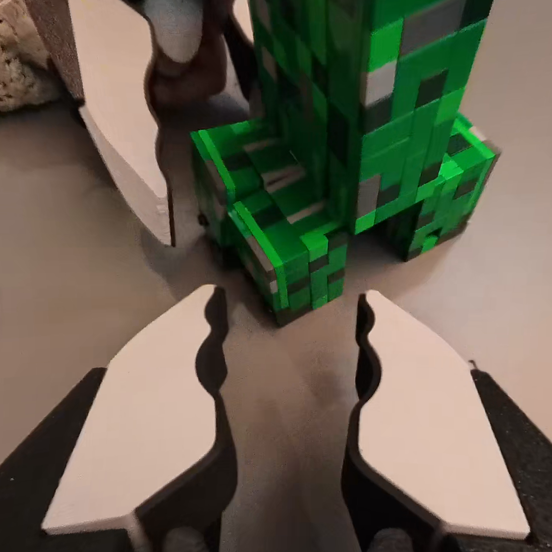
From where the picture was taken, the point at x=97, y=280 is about 0.203m away.
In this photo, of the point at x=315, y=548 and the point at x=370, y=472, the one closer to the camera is the point at x=370, y=472.
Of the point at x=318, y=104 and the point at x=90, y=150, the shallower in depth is the point at x=318, y=104.
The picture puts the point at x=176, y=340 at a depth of 0.100m.
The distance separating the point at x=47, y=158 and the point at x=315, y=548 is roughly 0.252m.
